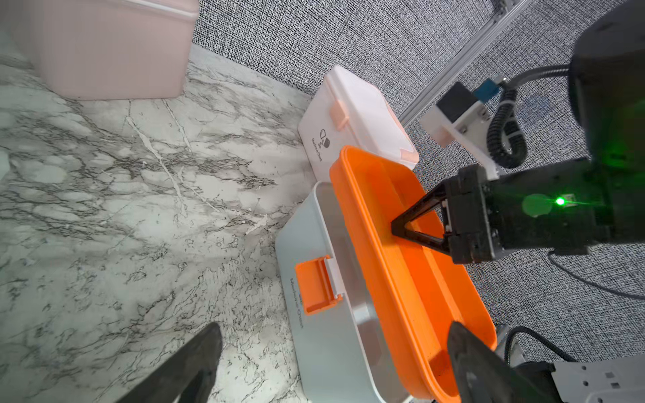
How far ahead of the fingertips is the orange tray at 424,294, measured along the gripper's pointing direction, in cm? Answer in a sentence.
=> In the pointing direction, the distance still to close between the jaws and the orange tray at 424,294 is 11.6 cm.
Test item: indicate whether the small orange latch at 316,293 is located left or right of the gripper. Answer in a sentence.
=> To bring the tool in line with the small orange latch at 316,293, nudge it left.
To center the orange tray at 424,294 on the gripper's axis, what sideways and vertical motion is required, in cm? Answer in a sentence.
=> The sideways and vertical offset from the gripper's axis to the orange tray at 424,294 is 10.3 cm right and 10.4 cm down.
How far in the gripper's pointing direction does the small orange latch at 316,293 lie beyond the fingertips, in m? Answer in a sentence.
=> The forward offset of the small orange latch at 316,293 from the gripper's fingertips along the gripper's pointing direction is 0.092 m.
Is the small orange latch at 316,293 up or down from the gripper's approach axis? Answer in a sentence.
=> In the end effector's frame, pointing straight at the small orange latch at 316,293 requires the gripper to move down.
